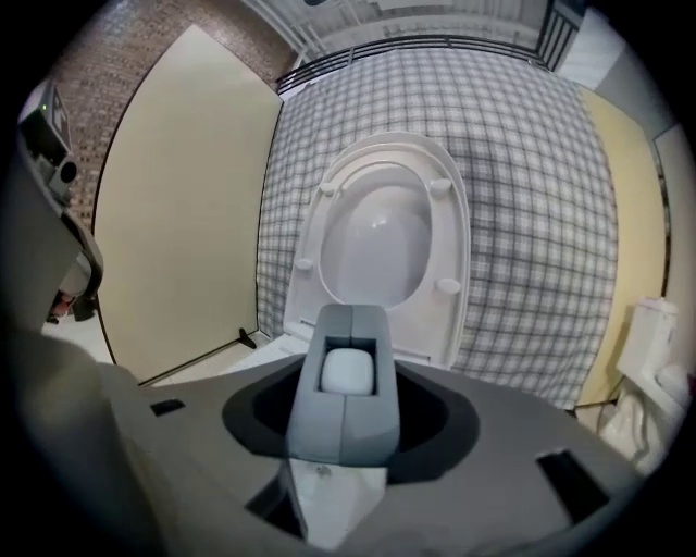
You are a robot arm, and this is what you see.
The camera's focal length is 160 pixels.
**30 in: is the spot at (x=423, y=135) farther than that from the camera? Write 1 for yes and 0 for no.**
0

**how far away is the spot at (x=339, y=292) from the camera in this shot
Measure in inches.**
15.6 in

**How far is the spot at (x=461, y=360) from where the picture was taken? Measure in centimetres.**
48.9 cm

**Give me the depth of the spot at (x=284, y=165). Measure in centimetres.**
82.2 cm

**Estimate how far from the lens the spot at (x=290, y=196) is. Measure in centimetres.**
79.1 cm

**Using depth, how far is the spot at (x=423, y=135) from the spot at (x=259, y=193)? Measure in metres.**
0.979 m

